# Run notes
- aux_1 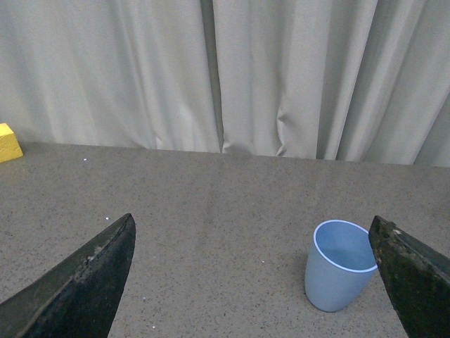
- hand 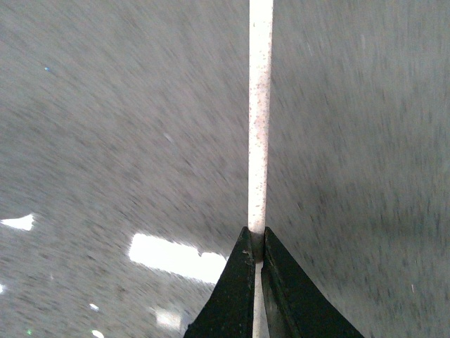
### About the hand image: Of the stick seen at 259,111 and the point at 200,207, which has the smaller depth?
stick seen at 259,111

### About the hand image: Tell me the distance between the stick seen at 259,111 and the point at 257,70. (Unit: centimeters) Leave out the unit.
1.1

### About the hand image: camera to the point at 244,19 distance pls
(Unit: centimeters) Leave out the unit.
19.5

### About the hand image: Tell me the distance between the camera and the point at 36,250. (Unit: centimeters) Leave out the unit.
20.0

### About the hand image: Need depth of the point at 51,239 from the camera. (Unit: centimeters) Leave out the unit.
19.9

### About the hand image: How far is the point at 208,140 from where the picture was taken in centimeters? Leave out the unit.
19.2

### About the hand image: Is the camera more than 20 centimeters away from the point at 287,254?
no

